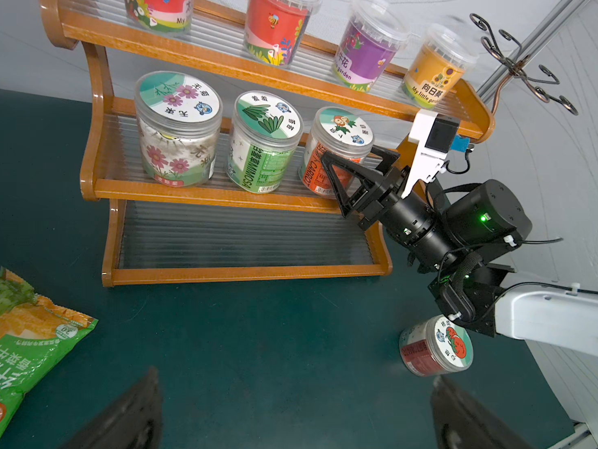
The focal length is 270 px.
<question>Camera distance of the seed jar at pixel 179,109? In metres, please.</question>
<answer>0.268 metres</answer>
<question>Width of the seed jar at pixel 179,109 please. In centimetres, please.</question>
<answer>7.8 centimetres</answer>
